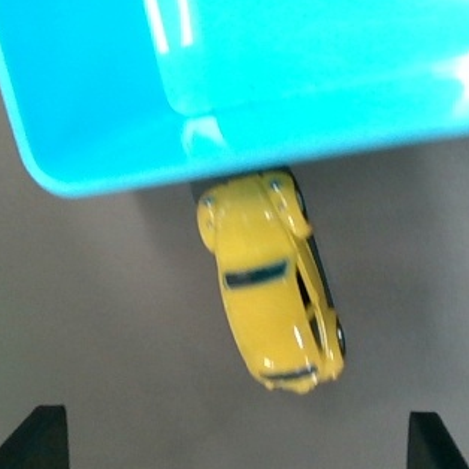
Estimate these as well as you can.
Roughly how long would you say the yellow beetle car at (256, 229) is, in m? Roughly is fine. 0.10
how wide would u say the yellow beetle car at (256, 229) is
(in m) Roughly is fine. 0.05
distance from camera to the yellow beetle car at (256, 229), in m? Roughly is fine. 0.25
